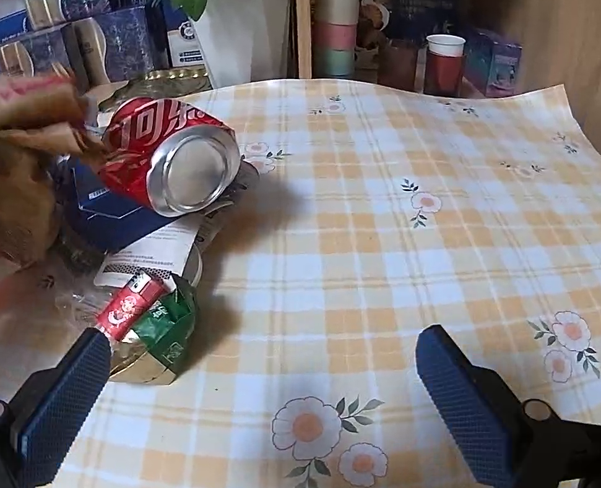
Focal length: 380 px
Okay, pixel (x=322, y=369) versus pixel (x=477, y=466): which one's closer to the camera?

Pixel (x=477, y=466)

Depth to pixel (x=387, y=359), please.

About 23.0 centimeters

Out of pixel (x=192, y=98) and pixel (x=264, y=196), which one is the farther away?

Pixel (x=192, y=98)

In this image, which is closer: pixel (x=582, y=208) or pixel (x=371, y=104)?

Pixel (x=582, y=208)

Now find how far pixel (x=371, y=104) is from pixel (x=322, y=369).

About 39.3 centimeters

